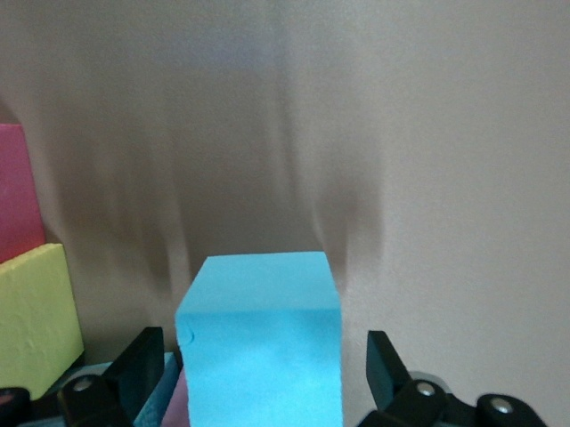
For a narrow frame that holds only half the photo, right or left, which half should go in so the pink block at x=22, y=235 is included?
Left.
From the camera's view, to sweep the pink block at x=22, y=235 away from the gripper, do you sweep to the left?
Yes.
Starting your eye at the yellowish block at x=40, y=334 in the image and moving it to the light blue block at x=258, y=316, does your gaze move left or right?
Right.
